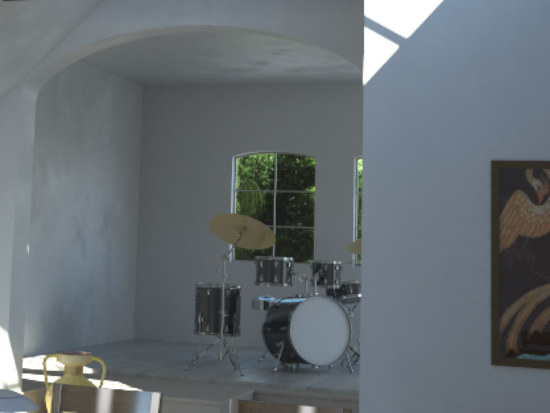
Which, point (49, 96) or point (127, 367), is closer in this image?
point (127, 367)

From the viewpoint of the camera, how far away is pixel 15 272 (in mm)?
8412

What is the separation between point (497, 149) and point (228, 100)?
7362mm

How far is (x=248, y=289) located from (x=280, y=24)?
5749mm

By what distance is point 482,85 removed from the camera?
6.33 meters

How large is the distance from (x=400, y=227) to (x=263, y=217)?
276 inches

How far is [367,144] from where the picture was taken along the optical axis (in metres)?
6.47

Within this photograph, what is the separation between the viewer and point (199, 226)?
13.4m

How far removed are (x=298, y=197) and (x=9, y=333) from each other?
5.46m

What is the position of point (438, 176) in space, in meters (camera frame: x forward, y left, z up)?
(6.37, -0.86, 0.17)

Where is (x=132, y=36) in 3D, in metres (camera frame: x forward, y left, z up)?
(8.34, 1.02, 1.23)

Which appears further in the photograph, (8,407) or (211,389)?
(211,389)

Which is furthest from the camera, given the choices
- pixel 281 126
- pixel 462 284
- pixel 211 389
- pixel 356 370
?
pixel 281 126

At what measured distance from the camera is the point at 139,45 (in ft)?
35.7

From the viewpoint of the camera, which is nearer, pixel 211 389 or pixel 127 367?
pixel 211 389

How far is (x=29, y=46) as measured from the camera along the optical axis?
8.06m

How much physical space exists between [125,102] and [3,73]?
507cm

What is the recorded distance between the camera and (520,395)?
6230 millimetres

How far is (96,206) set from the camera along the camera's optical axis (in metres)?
12.4

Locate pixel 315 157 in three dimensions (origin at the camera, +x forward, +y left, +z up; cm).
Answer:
(1314, -45, 55)

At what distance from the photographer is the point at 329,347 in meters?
10.7

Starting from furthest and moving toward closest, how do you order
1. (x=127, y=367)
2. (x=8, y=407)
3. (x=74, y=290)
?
1. (x=74, y=290)
2. (x=127, y=367)
3. (x=8, y=407)

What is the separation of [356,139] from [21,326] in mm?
5507
